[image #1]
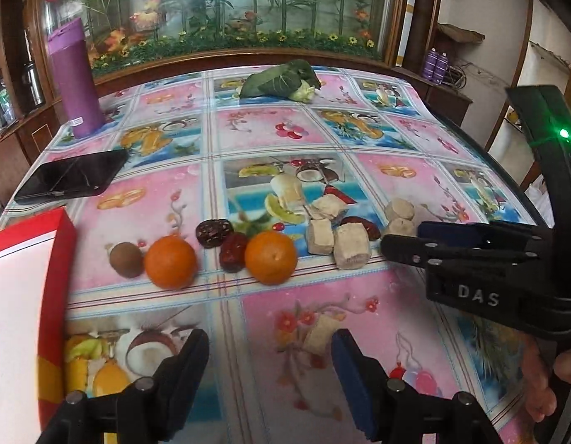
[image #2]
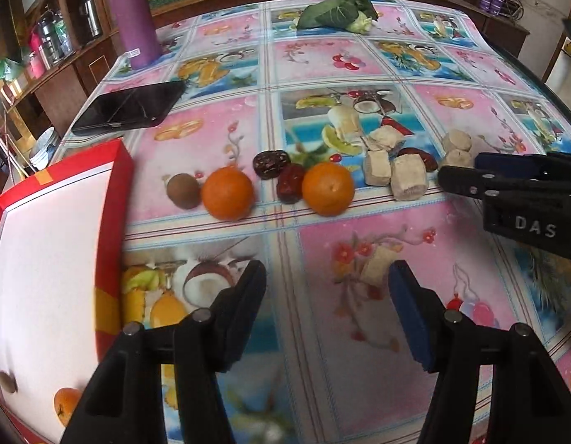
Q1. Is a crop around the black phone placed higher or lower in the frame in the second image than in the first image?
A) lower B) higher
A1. B)

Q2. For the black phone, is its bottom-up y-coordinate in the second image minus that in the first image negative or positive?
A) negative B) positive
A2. B)

